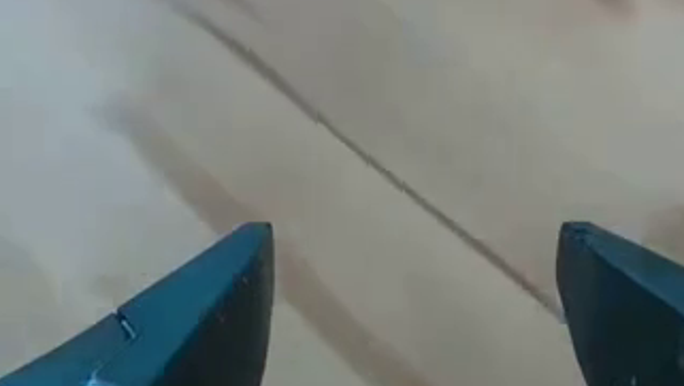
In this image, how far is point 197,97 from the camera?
22.0cm

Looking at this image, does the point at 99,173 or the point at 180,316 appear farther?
the point at 99,173

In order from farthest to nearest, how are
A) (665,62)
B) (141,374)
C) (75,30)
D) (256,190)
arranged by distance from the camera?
(75,30)
(256,190)
(665,62)
(141,374)

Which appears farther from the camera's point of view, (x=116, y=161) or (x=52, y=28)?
(x=52, y=28)

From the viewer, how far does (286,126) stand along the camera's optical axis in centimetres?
20.9

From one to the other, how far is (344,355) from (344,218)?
0.037 metres

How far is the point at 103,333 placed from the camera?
72 mm

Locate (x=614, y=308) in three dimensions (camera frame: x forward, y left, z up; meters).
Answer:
(0.089, -0.035, -0.015)

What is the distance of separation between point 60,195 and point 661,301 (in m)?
0.192

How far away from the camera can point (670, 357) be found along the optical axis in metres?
0.077

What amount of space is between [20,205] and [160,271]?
2.24 inches

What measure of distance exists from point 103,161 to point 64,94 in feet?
0.100

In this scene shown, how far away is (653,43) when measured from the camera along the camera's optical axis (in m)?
0.186

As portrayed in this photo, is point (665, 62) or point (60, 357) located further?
point (665, 62)

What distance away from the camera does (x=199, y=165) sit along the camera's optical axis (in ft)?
0.699

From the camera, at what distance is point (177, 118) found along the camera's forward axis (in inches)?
8.65

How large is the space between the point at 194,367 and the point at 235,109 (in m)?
0.152

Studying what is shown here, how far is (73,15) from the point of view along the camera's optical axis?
24.3 cm

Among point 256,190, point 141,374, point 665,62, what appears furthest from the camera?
point 256,190

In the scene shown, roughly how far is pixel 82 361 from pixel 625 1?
0.177 meters

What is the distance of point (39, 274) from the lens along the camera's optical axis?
21.8 centimetres

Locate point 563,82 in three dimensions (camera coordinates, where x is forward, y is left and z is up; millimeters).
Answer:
(190, -62, 31)

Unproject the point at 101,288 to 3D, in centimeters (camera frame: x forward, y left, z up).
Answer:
(21.0, 7.1, -2.8)
